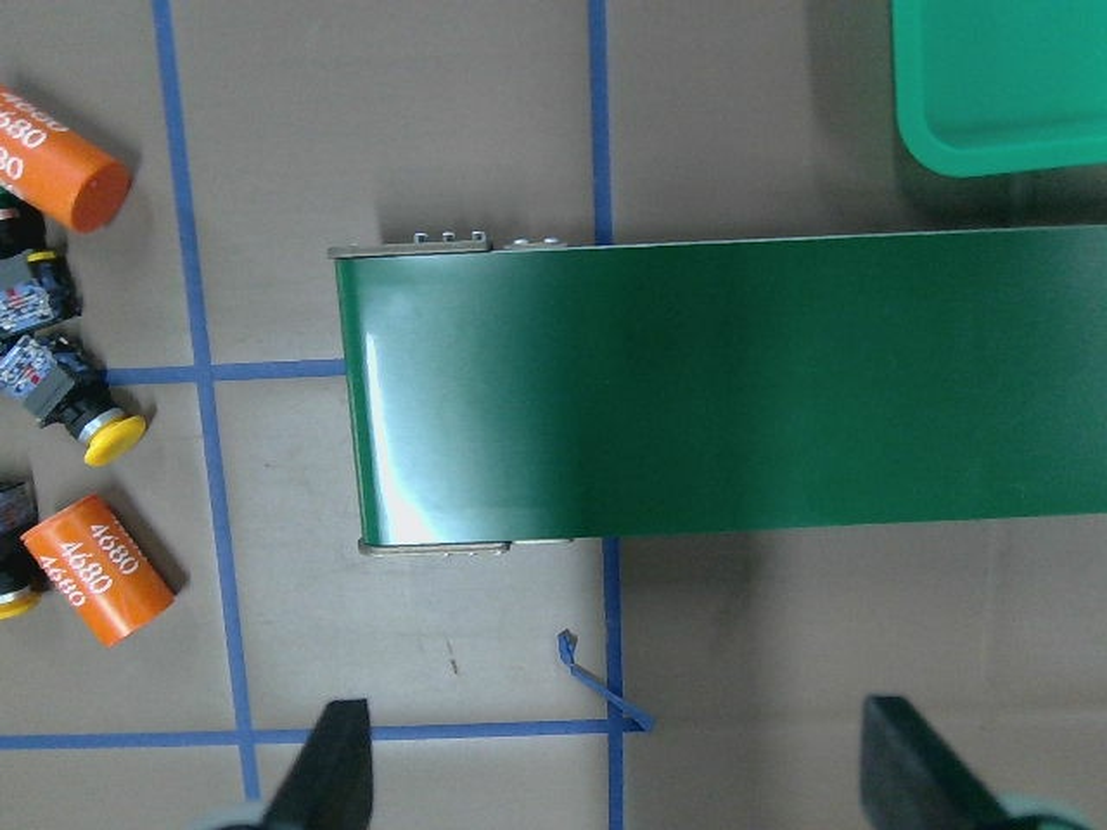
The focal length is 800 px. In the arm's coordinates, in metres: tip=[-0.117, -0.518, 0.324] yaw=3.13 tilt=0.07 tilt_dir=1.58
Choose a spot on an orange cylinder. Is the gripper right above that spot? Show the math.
Orange cylinder: at (52, 168)
Spot straight below the gripper: (581, 442)
Offset right in the image ~ -0.275 m
Offset up in the image ~ 0.141 m
Image right, in the arm's axes = (cos(yaw), sin(yaw)) = (cos(3.13), sin(3.13)) = (-1.000, 0.012)
Image up, in the arm's axes = (-sin(yaw), cos(yaw)) = (-0.012, -1.000)
Move = offset right * image right + offset up * image up = -0.275 * (-1.000, 0.012) + 0.141 * (-0.012, -1.000) = (0.273, -0.144) m
New position = tip + move = (-0.117, -0.518) + (0.273, -0.144) = (0.156, -0.662) m
Length of the move = sqrt(0.273**2 + (-0.144)**2) = 0.309 m
Lined up (within 0.02 m)? 0.309 >= 0.02, so no
